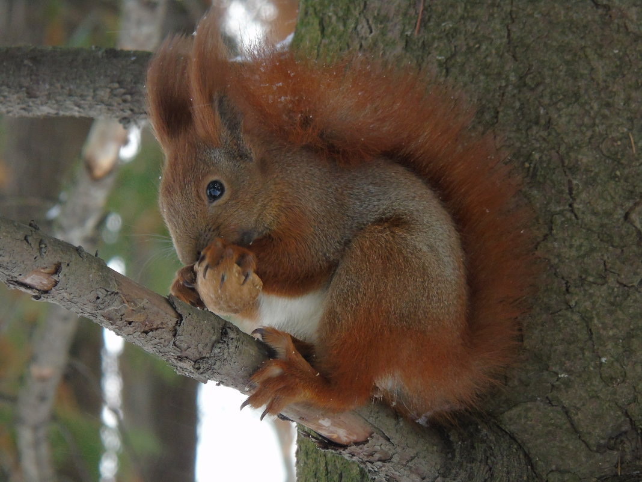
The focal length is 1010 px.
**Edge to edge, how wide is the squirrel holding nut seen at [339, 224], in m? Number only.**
0.146

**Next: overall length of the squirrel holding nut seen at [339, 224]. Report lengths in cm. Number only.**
22.0

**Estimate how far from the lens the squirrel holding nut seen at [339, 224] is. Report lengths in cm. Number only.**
48.6

